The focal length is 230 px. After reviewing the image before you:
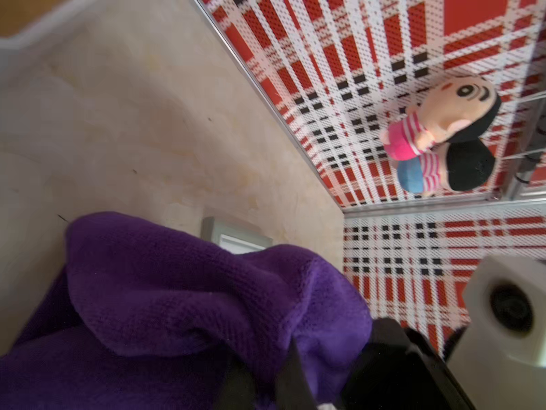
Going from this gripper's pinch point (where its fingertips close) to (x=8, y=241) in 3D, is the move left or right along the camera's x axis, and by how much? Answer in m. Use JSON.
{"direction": "left", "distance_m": 0.185}

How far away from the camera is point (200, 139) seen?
31.8 centimetres

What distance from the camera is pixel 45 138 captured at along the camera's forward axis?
176 mm

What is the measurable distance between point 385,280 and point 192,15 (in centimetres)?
85.4

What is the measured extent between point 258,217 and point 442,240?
66.0 centimetres

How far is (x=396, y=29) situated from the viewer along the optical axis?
390mm

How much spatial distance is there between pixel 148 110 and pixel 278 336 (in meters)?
0.273

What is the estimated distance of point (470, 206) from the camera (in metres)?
0.736

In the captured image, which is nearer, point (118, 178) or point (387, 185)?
point (118, 178)

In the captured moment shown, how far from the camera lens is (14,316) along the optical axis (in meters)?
0.154

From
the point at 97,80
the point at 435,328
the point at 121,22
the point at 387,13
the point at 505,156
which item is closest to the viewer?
the point at 97,80

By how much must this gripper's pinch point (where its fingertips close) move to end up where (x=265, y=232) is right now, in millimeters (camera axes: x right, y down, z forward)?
(-10, -1, 336)

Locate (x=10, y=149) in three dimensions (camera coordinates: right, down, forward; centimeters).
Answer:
(-19.5, -3.8, 15.8)

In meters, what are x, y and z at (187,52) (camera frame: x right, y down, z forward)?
(-0.122, -0.202, 0.314)

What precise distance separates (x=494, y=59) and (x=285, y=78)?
360 millimetres

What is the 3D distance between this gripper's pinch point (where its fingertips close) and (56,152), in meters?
0.216

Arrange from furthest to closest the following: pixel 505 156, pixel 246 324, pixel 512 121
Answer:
pixel 505 156, pixel 512 121, pixel 246 324

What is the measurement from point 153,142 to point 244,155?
0.567ft

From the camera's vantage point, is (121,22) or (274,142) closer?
(121,22)

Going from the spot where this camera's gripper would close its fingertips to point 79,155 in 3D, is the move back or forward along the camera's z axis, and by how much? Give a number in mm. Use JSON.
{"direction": "forward", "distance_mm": 99}

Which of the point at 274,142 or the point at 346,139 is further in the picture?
the point at 346,139

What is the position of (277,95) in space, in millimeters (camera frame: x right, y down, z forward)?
(8, -237, 531)

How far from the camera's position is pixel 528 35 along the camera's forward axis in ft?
1.218

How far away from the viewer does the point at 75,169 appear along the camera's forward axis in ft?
0.627

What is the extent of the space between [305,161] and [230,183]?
341mm

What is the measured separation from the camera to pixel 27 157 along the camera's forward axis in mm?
166

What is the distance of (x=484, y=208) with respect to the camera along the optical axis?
2.353ft
